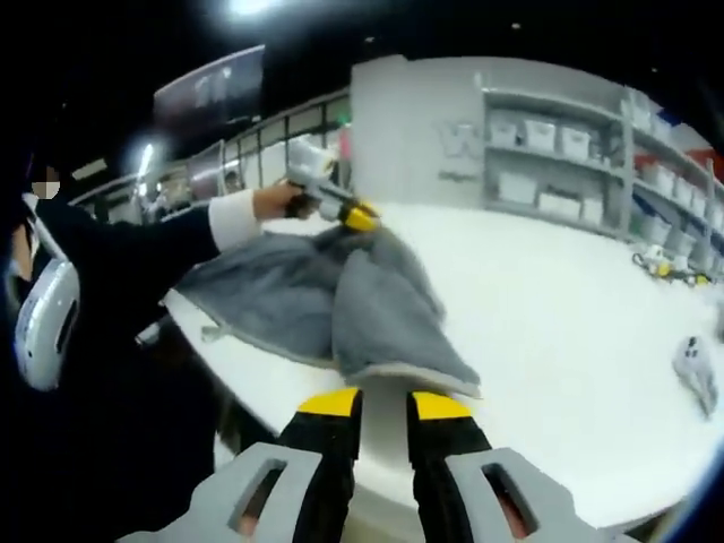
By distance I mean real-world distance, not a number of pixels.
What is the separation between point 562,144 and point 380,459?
238.2 cm

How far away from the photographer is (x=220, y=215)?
328 millimetres

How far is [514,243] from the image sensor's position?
562mm

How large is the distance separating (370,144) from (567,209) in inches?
93.10

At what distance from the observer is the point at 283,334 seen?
0.24m

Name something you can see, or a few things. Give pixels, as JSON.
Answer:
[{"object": "towel", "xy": [338, 301]}]

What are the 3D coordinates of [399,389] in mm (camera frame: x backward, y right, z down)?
(-180, 18, 87)

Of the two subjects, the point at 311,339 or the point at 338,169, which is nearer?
the point at 311,339

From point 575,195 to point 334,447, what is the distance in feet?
9.85

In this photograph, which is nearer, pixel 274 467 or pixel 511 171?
pixel 274 467

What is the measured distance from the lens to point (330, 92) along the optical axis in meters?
2.98

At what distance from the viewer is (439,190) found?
267.3cm

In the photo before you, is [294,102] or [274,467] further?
[294,102]

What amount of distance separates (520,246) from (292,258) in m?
0.55

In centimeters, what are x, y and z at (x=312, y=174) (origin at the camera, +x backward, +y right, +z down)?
(-34.8, -10.4, -17.2)

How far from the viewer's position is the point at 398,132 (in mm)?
2472

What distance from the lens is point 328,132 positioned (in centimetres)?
348.1

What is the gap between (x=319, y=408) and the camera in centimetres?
8.5
